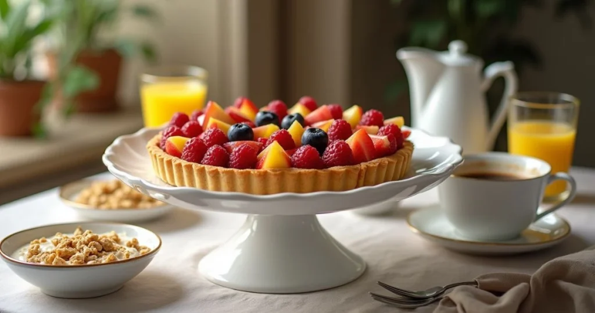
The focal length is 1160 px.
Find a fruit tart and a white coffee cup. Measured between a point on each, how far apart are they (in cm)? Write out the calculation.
Fruit tart: at (280, 148), depth ≈ 99.5 cm
White coffee cup: at (497, 195), depth ≈ 106.8 cm
Gap across the image ≈ 20.3 cm
Depth gap = 106.8 - 99.5 = 7.3 cm
Distance = √(gap across the image² + depth gap²) = √(20.3² + 7.3²) = 21.6 cm
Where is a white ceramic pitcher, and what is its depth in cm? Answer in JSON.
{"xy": [455, 94], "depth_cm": 131.3}
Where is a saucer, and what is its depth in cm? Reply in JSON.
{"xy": [459, 243], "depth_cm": 106.6}
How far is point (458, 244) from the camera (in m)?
1.069
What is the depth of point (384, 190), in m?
0.962
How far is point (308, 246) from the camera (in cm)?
103.2
